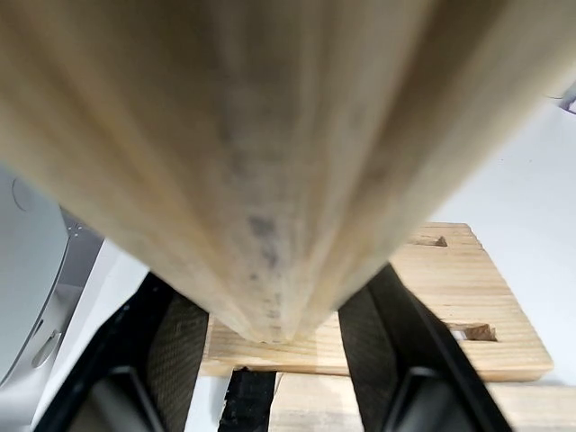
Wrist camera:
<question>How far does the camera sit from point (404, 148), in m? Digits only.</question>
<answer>0.042</answer>
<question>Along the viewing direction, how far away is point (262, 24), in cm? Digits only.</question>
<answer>3.1</answer>
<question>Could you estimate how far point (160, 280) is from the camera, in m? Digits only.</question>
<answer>0.068</answer>
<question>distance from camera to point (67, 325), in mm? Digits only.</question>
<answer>207</answer>
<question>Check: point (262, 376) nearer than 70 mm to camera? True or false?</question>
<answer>false</answer>
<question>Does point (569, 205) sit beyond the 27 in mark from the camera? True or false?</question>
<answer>false</answer>
